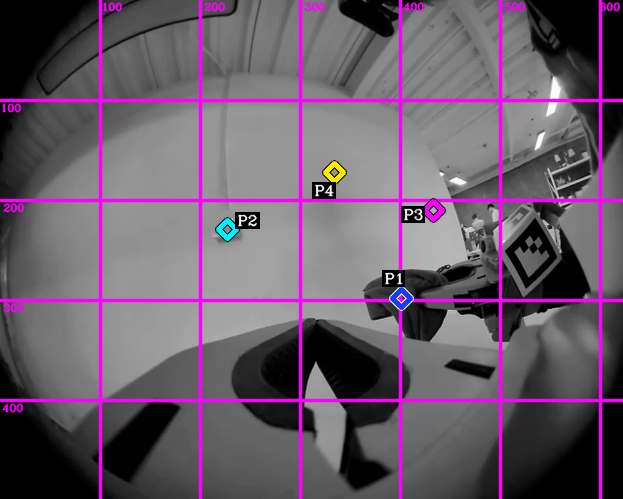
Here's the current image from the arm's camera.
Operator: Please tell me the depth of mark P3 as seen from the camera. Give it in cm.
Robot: 97.1 cm
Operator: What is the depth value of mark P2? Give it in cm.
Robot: 43.8 cm
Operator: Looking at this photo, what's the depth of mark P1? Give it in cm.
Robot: 19.0 cm
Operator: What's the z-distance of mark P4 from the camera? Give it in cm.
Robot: 67.4 cm
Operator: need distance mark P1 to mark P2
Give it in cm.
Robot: 49.8 cm
